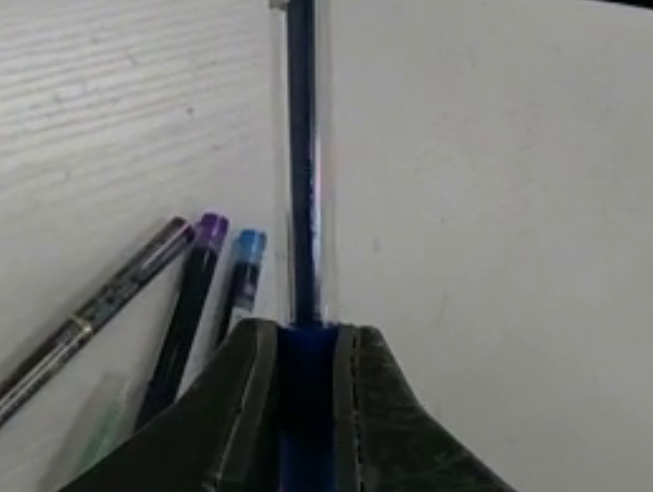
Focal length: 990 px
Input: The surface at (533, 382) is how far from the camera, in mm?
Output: About 378mm.
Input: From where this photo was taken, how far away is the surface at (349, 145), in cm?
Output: Around 36.4cm.
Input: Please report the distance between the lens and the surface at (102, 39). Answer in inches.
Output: Looks like 12.9in.
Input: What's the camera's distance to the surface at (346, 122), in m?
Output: Maybe 0.366m.
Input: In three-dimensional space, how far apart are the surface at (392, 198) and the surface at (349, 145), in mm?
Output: Roughly 25mm.
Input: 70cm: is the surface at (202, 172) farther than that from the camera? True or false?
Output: False.
